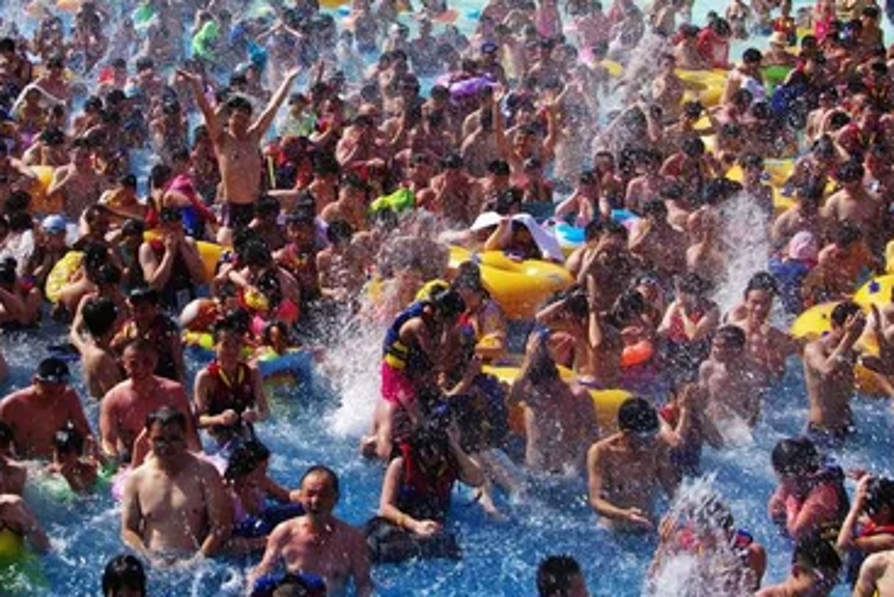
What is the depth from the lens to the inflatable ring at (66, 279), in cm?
816.4
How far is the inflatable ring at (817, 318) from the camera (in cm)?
802.3
